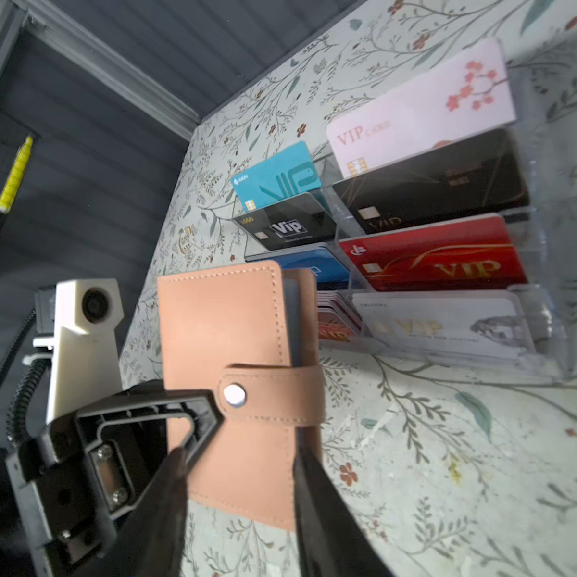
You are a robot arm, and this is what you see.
If the metal snap were knocked directly away from the black credit card at 459,181, would it slide toward the right or left edge of the picture?

left

Is it wrong to say the metal snap isn't to the left of the black credit card at 459,181?

yes

